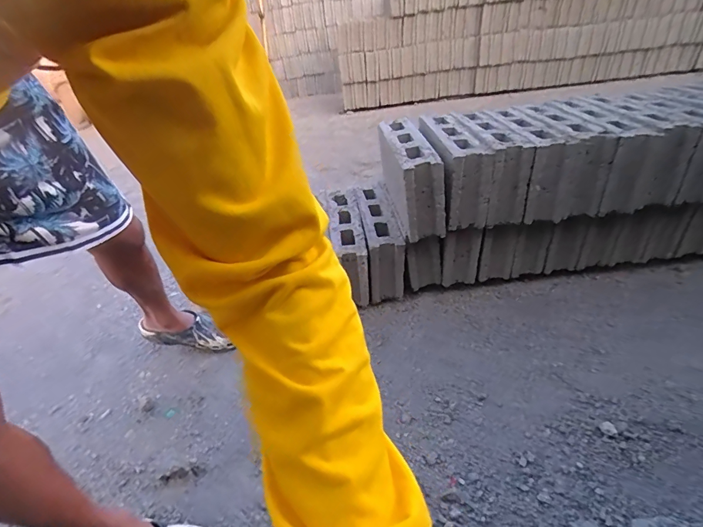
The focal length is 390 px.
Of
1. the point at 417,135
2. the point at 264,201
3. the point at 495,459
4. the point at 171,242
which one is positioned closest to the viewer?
the point at 264,201

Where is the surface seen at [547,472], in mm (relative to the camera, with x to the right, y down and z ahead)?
(366, 390, 728)

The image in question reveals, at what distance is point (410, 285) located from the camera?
46.06 inches

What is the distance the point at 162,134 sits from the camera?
0.170 m

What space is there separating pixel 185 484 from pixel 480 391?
2.150 ft

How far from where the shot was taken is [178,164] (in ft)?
0.582

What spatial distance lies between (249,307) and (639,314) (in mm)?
1223

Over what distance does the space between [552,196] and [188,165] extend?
980 mm

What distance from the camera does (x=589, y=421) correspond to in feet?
2.634

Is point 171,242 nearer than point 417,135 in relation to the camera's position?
Yes

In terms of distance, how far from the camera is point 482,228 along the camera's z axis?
104.7 cm

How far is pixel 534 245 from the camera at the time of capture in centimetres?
108.9

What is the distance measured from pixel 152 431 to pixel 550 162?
43.68 inches

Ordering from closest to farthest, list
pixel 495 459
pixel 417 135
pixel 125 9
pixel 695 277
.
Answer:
pixel 125 9
pixel 495 459
pixel 417 135
pixel 695 277

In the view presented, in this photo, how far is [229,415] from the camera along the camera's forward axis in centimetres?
89.9

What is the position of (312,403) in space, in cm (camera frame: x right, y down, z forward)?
(-2.1, 7.4, 20.4)

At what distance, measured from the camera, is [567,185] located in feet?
3.109

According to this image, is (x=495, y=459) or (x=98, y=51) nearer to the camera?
(x=98, y=51)

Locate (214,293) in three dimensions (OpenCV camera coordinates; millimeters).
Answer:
(-79, 17, 225)

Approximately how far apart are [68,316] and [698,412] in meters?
1.801

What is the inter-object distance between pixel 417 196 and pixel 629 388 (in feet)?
2.113

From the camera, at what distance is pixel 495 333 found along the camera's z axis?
1049mm

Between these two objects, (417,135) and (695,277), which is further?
(695,277)
